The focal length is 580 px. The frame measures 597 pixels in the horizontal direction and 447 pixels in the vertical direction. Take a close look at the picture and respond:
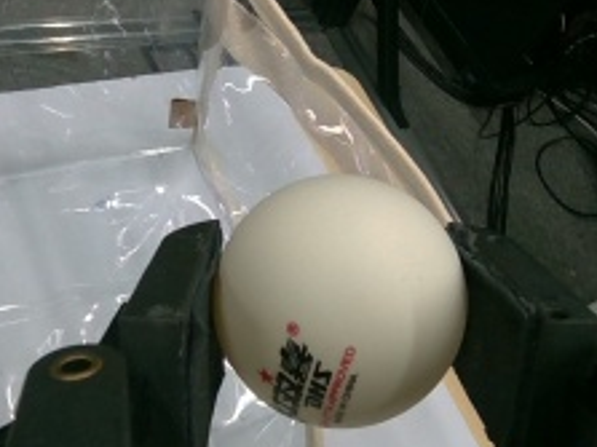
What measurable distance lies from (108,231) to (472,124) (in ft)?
4.47

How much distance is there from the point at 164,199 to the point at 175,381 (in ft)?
1.12

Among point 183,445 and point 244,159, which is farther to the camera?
point 244,159

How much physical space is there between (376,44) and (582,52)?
0.63 metres

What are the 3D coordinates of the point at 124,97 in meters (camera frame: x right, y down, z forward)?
(-0.128, -0.092, 0.425)

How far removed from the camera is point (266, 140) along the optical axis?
0.45 meters

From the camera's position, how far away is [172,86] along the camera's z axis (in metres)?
0.45

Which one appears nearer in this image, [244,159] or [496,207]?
[244,159]

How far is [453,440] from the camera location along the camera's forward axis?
384 millimetres

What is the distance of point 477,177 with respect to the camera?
1478 millimetres

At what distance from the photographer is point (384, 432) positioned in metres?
0.37

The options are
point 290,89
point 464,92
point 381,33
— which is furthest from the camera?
point 464,92

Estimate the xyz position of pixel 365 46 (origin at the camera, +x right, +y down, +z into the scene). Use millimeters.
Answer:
(176, -466, 1551)

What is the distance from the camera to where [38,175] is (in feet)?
1.23

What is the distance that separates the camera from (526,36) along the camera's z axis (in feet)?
4.73

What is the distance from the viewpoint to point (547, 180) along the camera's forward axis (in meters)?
1.55

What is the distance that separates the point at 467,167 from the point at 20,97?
4.121 feet
